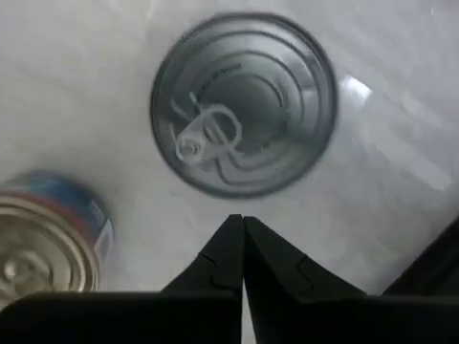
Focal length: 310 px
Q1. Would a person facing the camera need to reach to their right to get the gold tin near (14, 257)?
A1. yes

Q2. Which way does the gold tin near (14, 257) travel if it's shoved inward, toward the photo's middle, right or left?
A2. right

